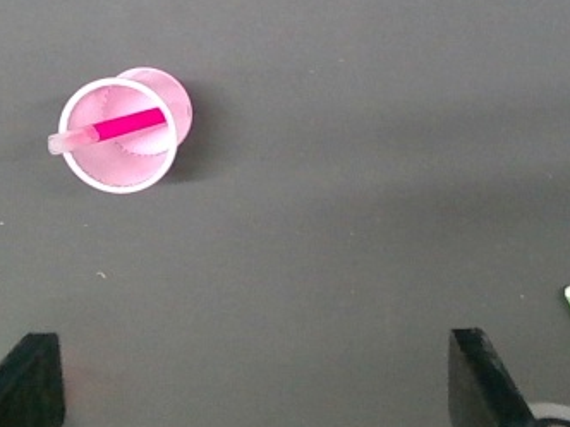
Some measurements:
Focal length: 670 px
In 3D, how far are the fingertips from the pink cup? Answer: ~17 inches
Looking at the gripper, is the pink marker near (x=60, y=143) off to its left or its right? Answer: left
Determine, in the wrist camera frame, whether the TCP must shift up or down to point straight at the pink marker near (x=60, y=143). Answer: up
How far past the fingertips, in the pointing direction, is the pink marker near (x=60, y=143)? Answer: ~13 inches
